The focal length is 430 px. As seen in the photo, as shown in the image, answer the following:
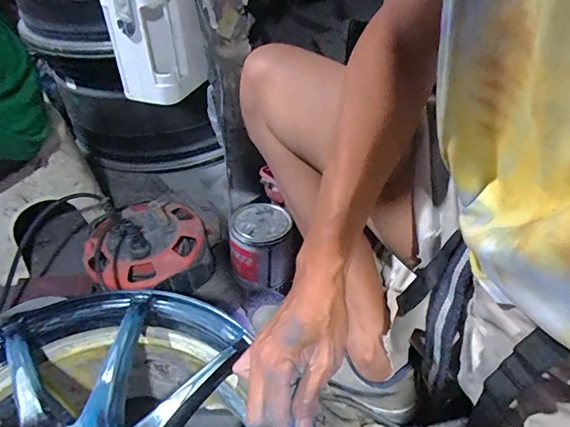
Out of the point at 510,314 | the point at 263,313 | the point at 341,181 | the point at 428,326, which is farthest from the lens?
the point at 263,313

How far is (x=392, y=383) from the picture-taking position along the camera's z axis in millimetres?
536

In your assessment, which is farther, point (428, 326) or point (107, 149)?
point (107, 149)

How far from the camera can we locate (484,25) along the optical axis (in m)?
0.271

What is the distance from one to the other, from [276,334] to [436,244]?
0.602ft

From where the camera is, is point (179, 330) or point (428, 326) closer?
point (428, 326)

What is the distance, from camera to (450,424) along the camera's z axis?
0.583 meters

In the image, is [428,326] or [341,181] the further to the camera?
[428,326]

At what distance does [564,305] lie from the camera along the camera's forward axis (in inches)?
9.74

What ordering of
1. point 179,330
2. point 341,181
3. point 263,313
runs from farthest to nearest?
point 263,313 > point 179,330 > point 341,181

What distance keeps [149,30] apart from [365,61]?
1.126 ft

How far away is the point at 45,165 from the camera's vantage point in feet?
2.291

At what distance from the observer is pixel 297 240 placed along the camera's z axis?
0.738m

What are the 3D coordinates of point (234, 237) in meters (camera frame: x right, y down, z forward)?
(-0.080, 0.037, 0.679)

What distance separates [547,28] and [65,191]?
0.730 metres

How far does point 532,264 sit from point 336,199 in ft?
0.577

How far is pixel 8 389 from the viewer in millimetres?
472

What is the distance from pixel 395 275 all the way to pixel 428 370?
0.137 meters

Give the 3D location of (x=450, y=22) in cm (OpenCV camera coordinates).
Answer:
(10.6, -12.3, 27.5)

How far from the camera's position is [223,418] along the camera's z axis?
58.7 centimetres

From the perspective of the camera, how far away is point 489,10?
0.864 ft

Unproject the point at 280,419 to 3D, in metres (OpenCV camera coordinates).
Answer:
(-0.003, 0.166, 0.347)

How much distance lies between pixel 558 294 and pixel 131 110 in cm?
85.5
